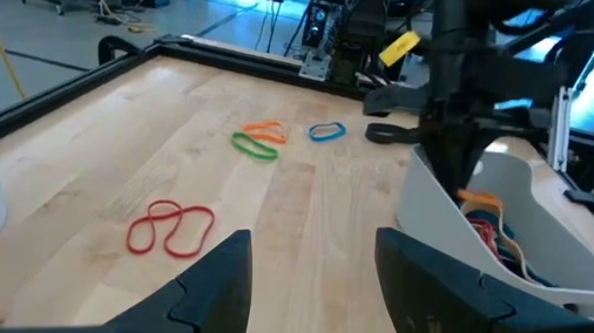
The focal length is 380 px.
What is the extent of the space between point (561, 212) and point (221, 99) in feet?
1.648

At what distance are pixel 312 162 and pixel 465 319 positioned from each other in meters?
0.425

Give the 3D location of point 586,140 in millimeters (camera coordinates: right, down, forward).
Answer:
(529, -48, 721)

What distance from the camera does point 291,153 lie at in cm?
50.0

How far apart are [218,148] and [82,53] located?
2900 millimetres

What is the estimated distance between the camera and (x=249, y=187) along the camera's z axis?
0.416 m

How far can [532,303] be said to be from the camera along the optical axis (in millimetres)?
65

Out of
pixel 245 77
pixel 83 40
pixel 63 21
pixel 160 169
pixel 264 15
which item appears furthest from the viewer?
pixel 264 15

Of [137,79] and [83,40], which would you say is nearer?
[137,79]

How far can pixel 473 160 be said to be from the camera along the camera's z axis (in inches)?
14.03

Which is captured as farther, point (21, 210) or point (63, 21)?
point (63, 21)

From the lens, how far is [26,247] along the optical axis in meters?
0.285

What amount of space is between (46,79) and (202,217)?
2542 millimetres

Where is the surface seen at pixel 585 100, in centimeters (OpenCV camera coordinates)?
(290.3, -66.8, 397.7)

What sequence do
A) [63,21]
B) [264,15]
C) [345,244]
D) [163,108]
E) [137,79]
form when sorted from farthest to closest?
1. [264,15]
2. [63,21]
3. [137,79]
4. [163,108]
5. [345,244]

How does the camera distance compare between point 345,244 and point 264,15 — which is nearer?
point 345,244

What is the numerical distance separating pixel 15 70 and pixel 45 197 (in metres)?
2.611

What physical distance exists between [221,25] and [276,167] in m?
3.653

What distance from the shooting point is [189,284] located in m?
0.070

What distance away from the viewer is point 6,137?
401mm

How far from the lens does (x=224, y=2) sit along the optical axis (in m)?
4.627

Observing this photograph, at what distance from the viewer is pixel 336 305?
30.2 centimetres

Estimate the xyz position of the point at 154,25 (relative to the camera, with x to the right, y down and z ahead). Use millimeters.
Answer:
(-1313, -1300, 3437)
